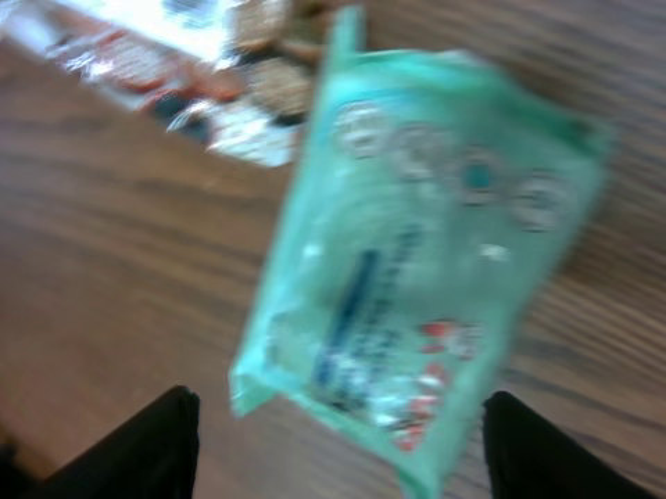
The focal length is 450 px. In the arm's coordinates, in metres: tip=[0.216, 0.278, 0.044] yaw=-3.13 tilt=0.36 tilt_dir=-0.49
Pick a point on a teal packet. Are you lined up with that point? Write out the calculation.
Teal packet: pixel (446, 187)
Where the gripper would land: (382, 356)
Gap right in the image ≈ 0.014 m
Gap up in the image ≈ 0.045 m
Image right, in the arm's axes = (cos(yaw), sin(yaw)) = (cos(-3.13), sin(-3.13)) = (-1.000, -0.012)
Image up, in the arm's axes = (-sin(yaw), cos(yaw)) = (0.012, -1.000)
Move = gap right × image right + gap up × image up = 0.014 × (-1.000, -0.012) + 0.045 × (0.012, -1.000) = (-0.013, -0.045) m
New position = tip + move = (0.216, 0.278) + (-0.013, -0.045) = (0.203, 0.233) m
Length of the move = √((-0.013)² + (-0.045)²) = 0.047 m
Lined up (within 0.02 m)? 0.047 ≥ 0.02, so no
